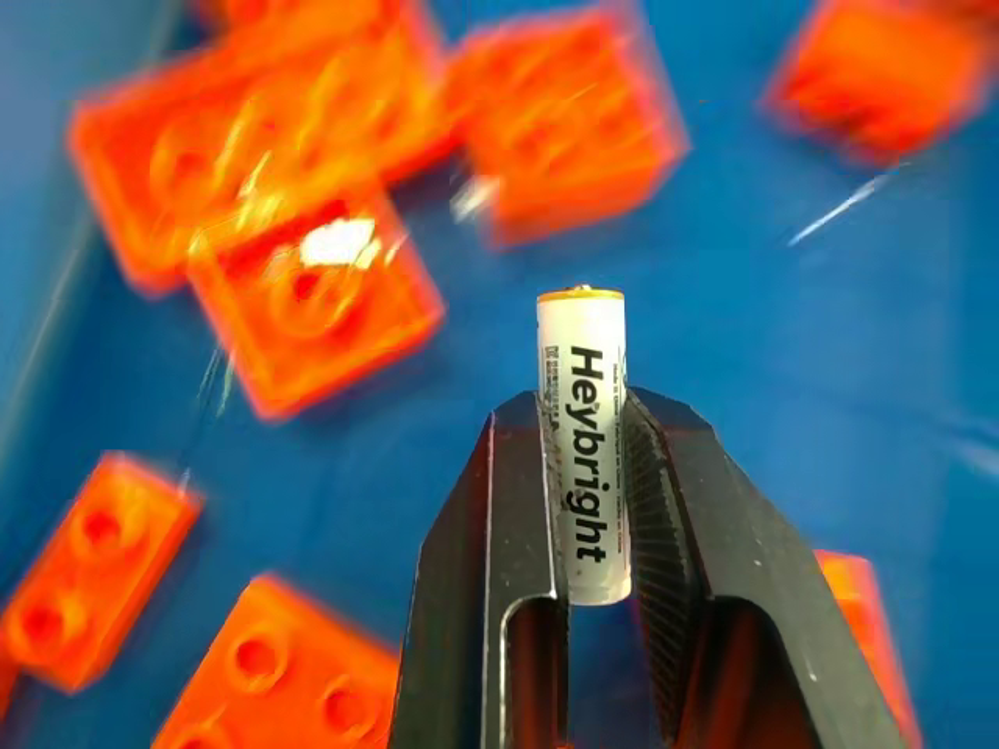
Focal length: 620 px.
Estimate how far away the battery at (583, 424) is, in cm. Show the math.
Physical size ≈ 4.8 cm
Edge pixels: (580, 286), (588, 604)
Size in pixels = √((588 − 580)² + (604 − 286)²) = 318 px
Depth = focal length × physical size / size in pixels = 620 × 4.8 / 318 = 9.4 cm
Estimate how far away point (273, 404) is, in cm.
11.4
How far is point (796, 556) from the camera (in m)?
0.06
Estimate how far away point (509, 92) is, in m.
0.13
